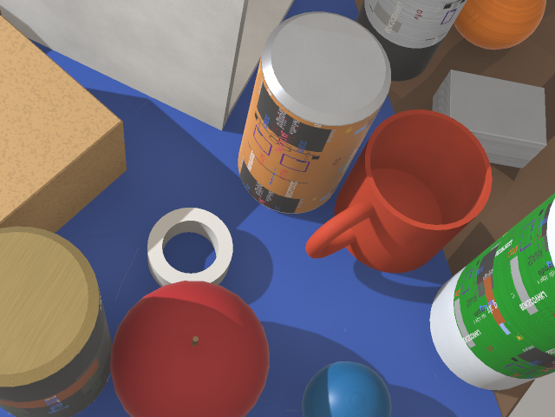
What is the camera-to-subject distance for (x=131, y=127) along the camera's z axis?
0.471 metres

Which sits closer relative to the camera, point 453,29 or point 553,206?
point 553,206

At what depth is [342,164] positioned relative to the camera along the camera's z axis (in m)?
0.411

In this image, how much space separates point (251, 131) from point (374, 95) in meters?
0.078

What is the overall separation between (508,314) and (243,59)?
0.803 feet

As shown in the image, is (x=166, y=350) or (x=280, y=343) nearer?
(x=166, y=350)

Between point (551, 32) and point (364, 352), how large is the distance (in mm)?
293

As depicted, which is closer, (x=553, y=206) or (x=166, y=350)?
(x=553, y=206)

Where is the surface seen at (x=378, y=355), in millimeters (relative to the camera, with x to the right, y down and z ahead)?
(60, 87, 439)

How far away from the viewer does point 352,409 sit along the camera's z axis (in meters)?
0.377

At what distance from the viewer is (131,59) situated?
0.452m

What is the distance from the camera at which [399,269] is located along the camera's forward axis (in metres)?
0.454

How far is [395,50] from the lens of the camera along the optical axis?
0.484 metres

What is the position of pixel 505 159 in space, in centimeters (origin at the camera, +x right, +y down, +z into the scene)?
(15.3, -3.3, 49.5)

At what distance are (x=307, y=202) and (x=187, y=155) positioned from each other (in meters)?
0.083

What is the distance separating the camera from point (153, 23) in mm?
409

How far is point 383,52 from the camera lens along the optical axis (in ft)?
1.231
